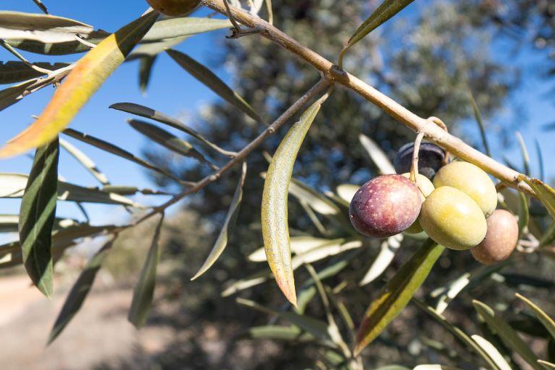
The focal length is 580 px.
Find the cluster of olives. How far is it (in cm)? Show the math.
Pixel: (436, 205)
Endpoints: (362, 186), (516, 226)
Span in pixels = sqrt((516 - 362)^2 + (226 - 186)^2) = 159 px
Actual span: about 4.5 cm
Depth = focal length * actual span / span in pixels = 580 * 4.5 / 159 = 16.4 cm
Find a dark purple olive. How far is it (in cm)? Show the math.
Pixel: (385, 206)
Endpoints: (350, 222), (419, 190)
Span in pixels = sqrt((419 - 350)^2 + (222 - 190)^2) = 76 px
Actual span: about 2.1 cm
Depth = focal length * actual span / span in pixels = 580 * 2.1 / 76 = 16.0 cm
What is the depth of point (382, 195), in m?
0.160
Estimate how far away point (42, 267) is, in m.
0.180
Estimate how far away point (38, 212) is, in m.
0.177
